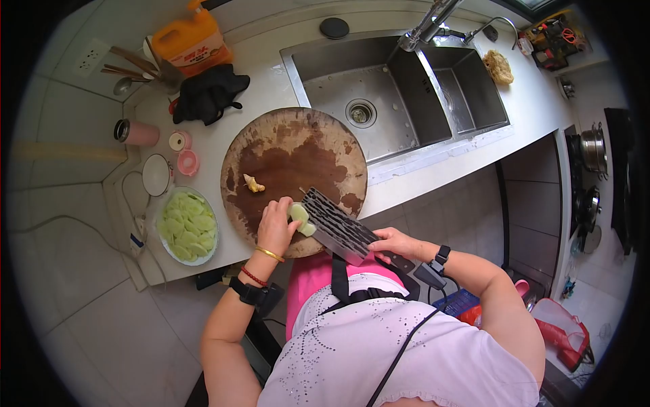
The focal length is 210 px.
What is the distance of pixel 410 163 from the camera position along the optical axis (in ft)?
1.650

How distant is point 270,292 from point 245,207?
19.9cm

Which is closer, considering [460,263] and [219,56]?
[460,263]

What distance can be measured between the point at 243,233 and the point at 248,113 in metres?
0.292

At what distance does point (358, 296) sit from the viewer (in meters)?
0.324

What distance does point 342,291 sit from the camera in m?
0.330

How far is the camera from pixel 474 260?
0.321 m

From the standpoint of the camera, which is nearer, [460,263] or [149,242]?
[460,263]

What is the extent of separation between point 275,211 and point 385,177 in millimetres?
278

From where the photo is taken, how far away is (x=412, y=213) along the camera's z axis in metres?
1.319

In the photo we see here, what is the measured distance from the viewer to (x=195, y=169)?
0.452m

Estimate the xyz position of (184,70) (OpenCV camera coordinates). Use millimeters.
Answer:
(-363, -336, 376)

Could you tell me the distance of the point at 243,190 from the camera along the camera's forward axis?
0.446 meters

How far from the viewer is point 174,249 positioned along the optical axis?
1.452ft

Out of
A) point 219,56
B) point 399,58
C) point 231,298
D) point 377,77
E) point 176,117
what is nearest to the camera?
point 231,298

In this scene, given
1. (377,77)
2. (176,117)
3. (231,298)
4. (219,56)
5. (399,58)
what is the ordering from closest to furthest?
(231,298)
(219,56)
(176,117)
(399,58)
(377,77)

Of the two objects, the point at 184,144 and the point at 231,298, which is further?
the point at 184,144

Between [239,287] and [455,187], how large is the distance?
4.916ft

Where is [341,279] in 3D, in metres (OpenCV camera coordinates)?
(0.032, 0.145, 0.363)

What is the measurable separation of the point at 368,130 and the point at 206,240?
2.018 feet

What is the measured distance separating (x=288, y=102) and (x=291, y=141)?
10.9 cm

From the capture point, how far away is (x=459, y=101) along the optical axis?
2.254ft

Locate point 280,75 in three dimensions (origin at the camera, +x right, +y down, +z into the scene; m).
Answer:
(-0.110, -0.316, 0.459)
